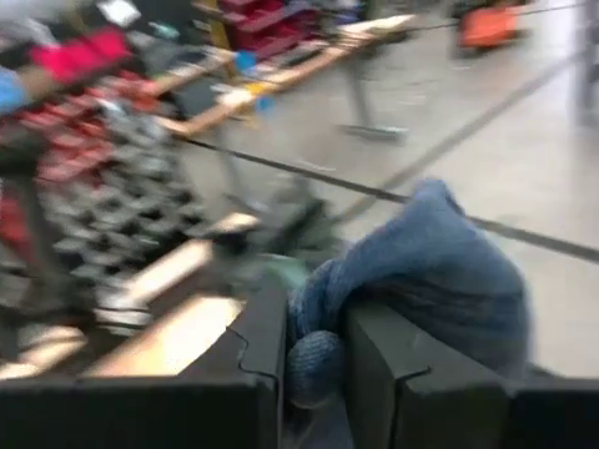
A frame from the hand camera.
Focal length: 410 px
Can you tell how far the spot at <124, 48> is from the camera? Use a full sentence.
From where the picture was taken, the spot at <124, 48> is about 1.98 m away.
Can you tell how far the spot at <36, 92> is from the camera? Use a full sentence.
From where the picture was taken, the spot at <36, 92> is about 1.80 m away.
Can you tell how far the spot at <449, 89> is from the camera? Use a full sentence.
From where the picture was taken, the spot at <449, 89> is about 3.53 m away.
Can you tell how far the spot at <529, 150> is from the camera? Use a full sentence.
From where the picture was taken, the spot at <529, 150> is about 2.39 m away.
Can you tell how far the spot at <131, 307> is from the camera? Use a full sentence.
From where the picture was taken, the spot at <131, 307> is about 0.71 m away.
